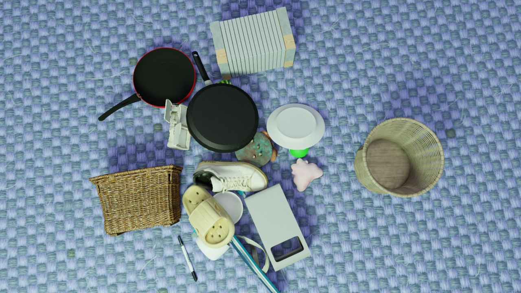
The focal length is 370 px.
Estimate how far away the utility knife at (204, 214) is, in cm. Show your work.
Edge pixels: (215, 201), (193, 228)
Actual size parallel to the image plane ≈ 11.0 cm
Apparent size = sqrt((215 - 193)^2 + (228 - 201)^2) = 35 px
Distance from the camera = focal length * actual size / apparent size = 370 * 11.0 / 35 = 116.3 cm
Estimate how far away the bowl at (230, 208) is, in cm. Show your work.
Edge pixels: (216, 193), (238, 221)
Actual size parallel to the image plane ≈ 11.4 cm
Apparent size = sqrt((238 - 216)^2 + (221 - 193)^2) = 36 px
Distance from the camera = focal length * actual size / apparent size = 370 * 11.4 / 36 = 117.2 cm
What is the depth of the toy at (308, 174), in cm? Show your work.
Edge pixels: (297, 190), (322, 169)
Actual size parallel to the image plane ≈ 10.2 cm
Apparent size = sqrt((322 - 297)^2 + (190 - 169)^2) = 33 px
Distance from the camera = focal length * actual size / apparent size = 370 * 10.2 / 33 = 114.4 cm
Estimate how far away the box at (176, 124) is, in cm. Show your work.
Edge pixels: (169, 100), (175, 149)
Actual size parallel to the image plane ≈ 15.4 cm
Apparent size = sqrt((175 - 169)^2 + (149 - 100)^2) = 49 px
Distance from the camera = focal length * actual size / apparent size = 370 * 15.4 / 49 = 116.3 cm
